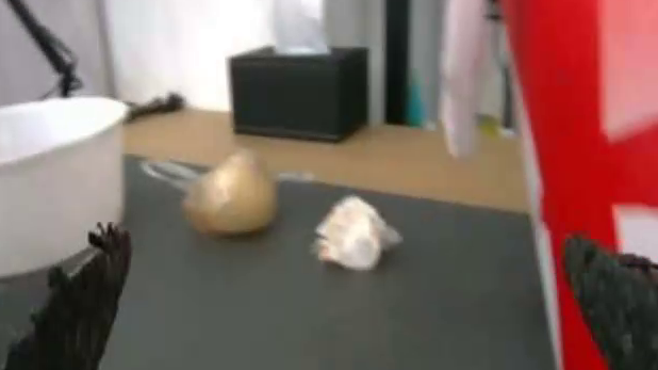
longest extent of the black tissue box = 0.225 m
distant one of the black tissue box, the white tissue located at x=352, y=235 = the black tissue box
